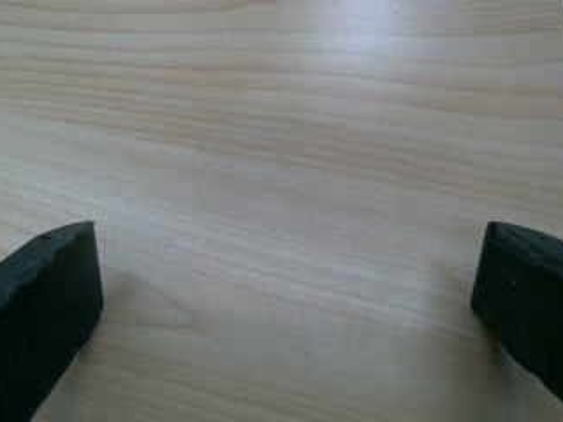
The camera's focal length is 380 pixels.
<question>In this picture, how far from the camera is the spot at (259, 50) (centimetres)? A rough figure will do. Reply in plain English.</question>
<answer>The distance between the lens and the spot at (259, 50) is 14 cm.</answer>
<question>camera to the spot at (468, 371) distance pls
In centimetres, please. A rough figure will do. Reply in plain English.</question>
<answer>Measured from the camera, the spot at (468, 371) is 9 cm away.</answer>
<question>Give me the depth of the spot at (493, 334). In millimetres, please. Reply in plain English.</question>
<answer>Seen from the camera, the spot at (493, 334) lies at a depth of 97 mm.</answer>
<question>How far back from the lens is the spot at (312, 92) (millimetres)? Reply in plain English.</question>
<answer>The depth of the spot at (312, 92) is 129 mm.</answer>
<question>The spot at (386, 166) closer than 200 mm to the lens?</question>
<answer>yes</answer>
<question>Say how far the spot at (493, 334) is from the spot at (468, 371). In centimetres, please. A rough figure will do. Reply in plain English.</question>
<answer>From the spot at (493, 334) to the spot at (468, 371) it is 1 cm.</answer>
